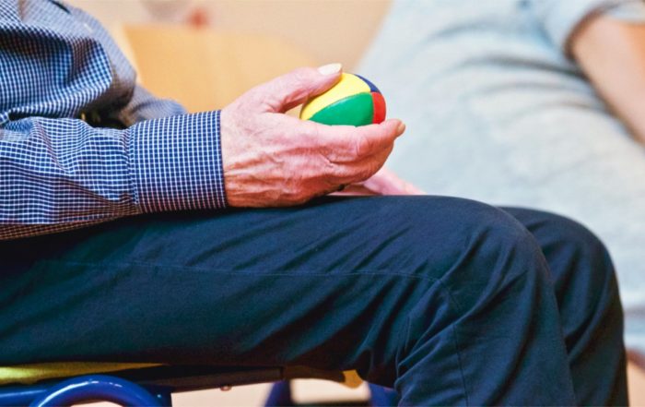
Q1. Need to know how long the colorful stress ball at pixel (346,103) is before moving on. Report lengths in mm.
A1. about 68 millimetres

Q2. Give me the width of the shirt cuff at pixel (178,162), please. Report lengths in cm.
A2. about 8 centimetres

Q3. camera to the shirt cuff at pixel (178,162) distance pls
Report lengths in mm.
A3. about 926 millimetres

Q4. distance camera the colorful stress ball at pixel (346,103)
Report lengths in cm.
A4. about 95 centimetres

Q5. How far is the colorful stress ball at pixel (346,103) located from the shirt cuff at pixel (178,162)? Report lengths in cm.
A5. about 14 centimetres

